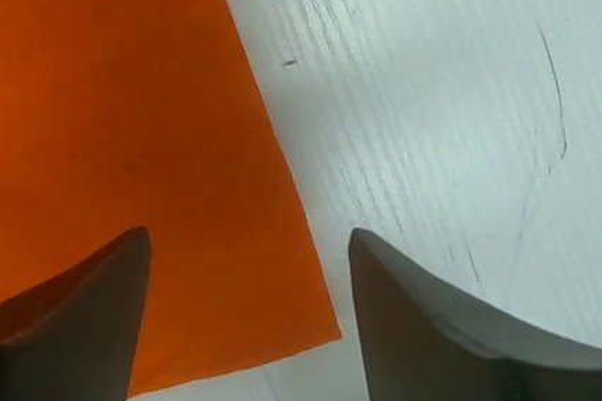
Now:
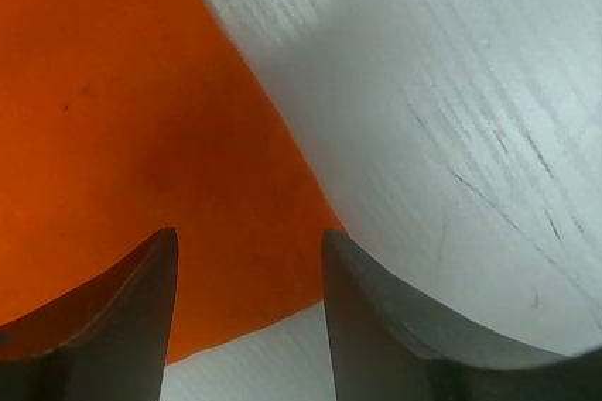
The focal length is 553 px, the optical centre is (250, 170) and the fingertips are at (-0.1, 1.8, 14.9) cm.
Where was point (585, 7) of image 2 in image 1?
[520, 172]
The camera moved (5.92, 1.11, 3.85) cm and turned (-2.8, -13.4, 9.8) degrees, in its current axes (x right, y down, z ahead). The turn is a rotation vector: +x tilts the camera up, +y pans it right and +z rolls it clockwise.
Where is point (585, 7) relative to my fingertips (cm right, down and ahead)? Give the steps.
In image 1: (520, 172)
Lens distortion: small
With the camera's turn undone = (520, 172) rotated by (2.8, 13.4, -9.8) degrees = (698, 77)
Parallax in x = 698 - 585 = 113 px
Pixels from centre = 698 - 250 = 448 px
Depth = (focal length * move right - pixels from centre * move ahead) / parallax = (553 * 5.92 - 448 * 3.85) / 113 = (3273.76 - 1724.8) / 113 = 1548.96 / 113 = 13.7 cm
Right of the camera = (x - centre x) * depth / focal length = (585 - 250) * 13.7 / 553 = 8.3 cm
Down from the camera = (y - centre y) * depth / focal length = (7 - 170) * 13.7 / 553 = -4.0 cm
From the fingertips = (right, down, depth) - fingertips = (8.3, -4.0, 13.7) - (-0.1, 1.8, 14.9) = (8.4, -5.8, -1.2) cm
Between the fingers? no
